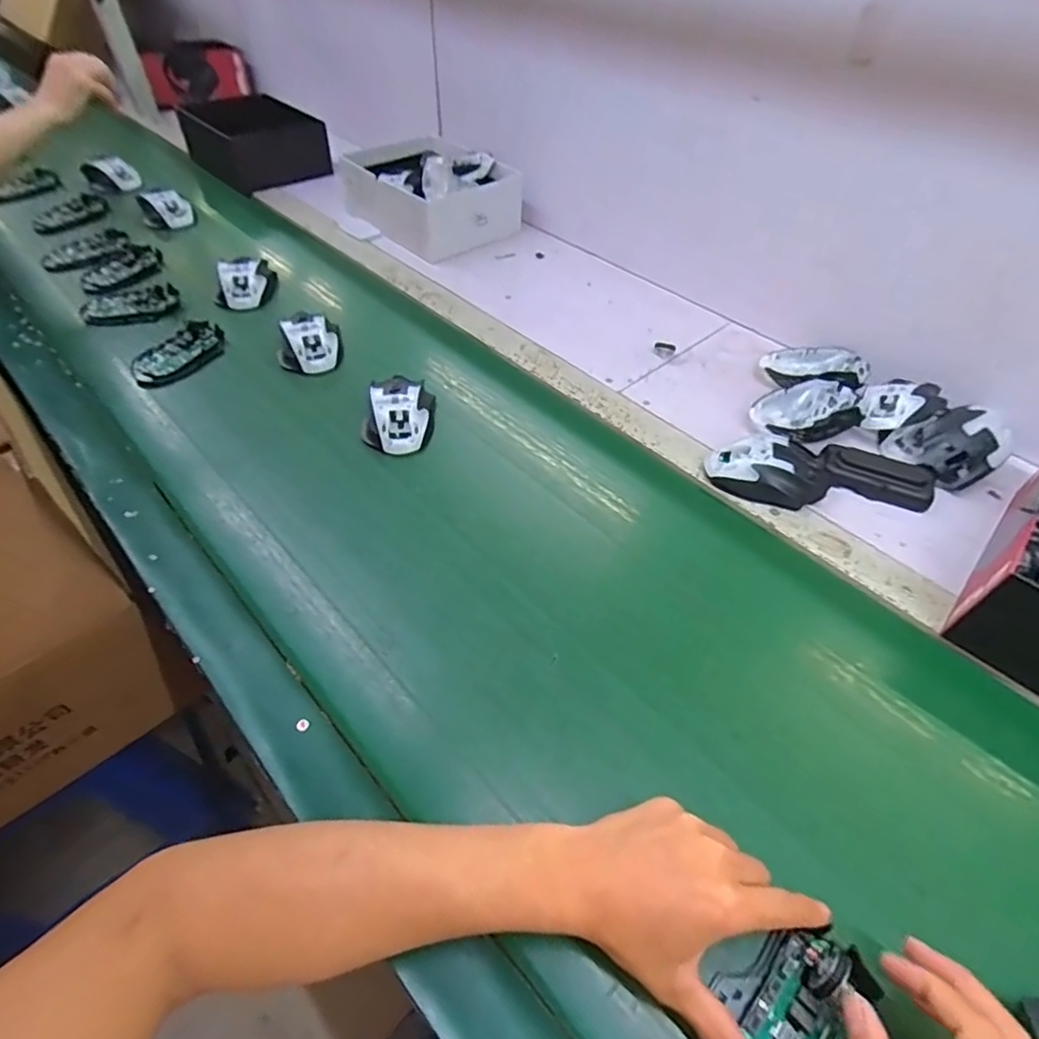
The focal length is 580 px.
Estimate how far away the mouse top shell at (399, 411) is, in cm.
62.0
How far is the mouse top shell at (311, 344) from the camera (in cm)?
70.8
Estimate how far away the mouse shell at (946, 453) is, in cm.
60.7
